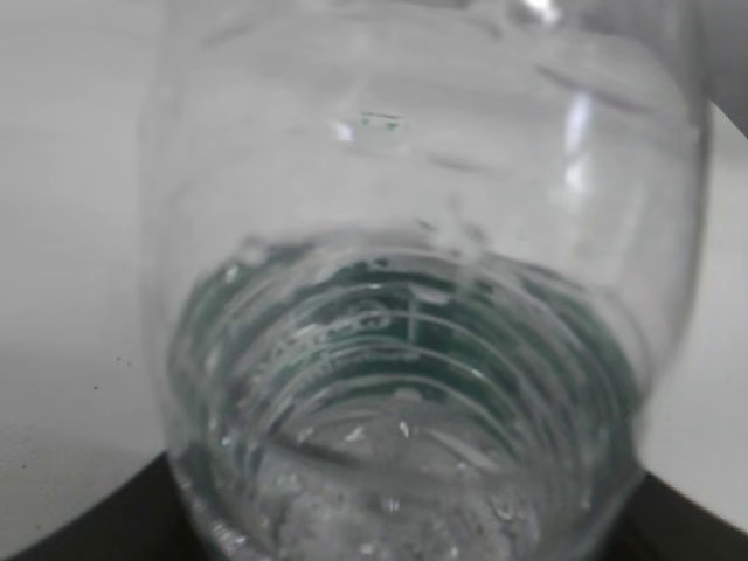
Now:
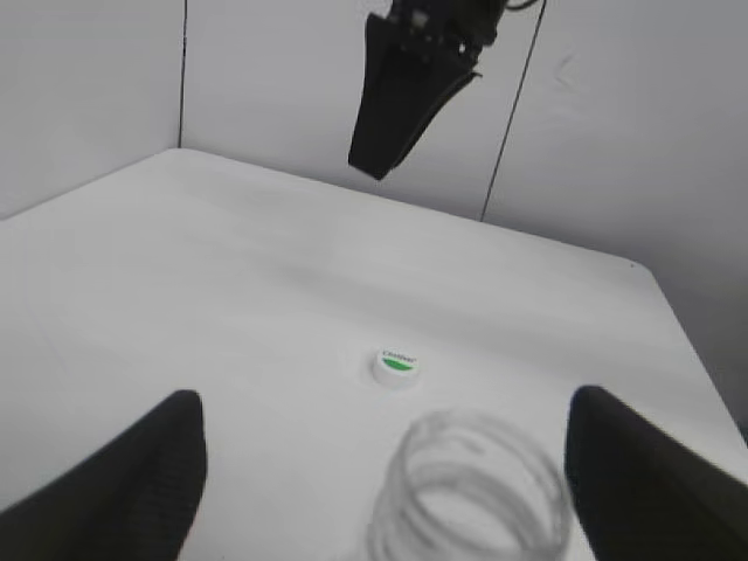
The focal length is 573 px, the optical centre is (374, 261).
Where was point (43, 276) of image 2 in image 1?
out of view
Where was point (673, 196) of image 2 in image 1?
out of view
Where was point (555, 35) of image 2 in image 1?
out of view
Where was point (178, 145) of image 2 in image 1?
out of view
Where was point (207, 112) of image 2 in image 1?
out of view
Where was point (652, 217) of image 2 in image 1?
out of view
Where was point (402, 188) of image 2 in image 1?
out of view
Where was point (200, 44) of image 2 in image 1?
out of view
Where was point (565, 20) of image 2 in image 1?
out of view
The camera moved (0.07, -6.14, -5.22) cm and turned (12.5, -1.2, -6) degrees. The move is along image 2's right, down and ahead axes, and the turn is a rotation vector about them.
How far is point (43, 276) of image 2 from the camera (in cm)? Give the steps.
Same point in image 1: out of view, so can't triangulate
Depth ≈ 37.3 cm
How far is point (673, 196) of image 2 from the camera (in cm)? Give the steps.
Same point in image 1: out of view, so can't triangulate
Depth ≈ 63.3 cm
